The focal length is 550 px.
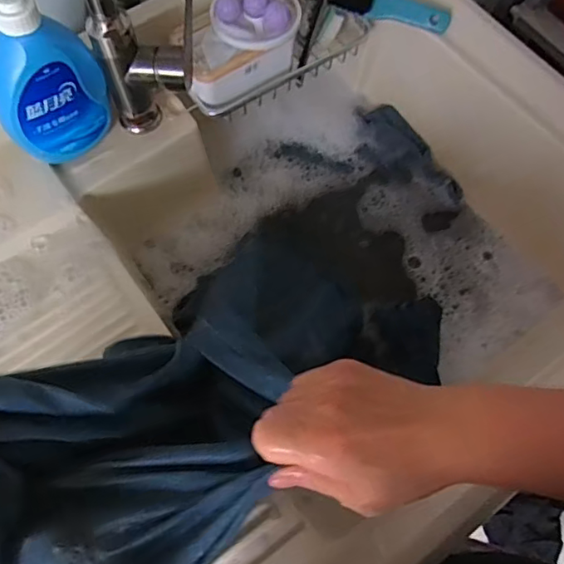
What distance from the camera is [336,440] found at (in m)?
0.297

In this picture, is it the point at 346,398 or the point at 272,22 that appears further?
the point at 272,22

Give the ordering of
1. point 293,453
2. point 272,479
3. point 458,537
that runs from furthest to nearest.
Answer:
point 458,537
point 272,479
point 293,453

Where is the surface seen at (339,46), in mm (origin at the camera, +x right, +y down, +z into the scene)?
(69, -284, 661)

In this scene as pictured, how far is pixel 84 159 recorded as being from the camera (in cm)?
57.4

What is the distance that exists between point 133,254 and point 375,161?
337 mm

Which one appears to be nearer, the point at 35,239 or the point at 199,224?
the point at 35,239

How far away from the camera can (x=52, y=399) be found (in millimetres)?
359

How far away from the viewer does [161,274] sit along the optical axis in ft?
2.178

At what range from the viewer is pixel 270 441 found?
1.013ft

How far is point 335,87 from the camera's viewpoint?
0.750m

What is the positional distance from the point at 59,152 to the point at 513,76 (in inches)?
18.97

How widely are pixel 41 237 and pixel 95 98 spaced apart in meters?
0.149

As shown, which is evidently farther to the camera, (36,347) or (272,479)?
(36,347)

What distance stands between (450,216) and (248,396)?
1.375 ft

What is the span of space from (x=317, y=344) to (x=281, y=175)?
0.267 meters

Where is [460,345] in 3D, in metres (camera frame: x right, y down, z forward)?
(0.205, 0.073, 0.637)

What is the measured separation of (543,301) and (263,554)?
1.439ft

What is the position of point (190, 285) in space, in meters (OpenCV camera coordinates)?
(-0.111, 0.004, 0.663)

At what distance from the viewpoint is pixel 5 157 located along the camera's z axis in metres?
0.551

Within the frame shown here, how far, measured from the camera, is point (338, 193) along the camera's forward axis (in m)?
0.715

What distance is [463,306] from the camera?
0.653m

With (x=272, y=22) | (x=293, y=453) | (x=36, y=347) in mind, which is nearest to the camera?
(x=293, y=453)
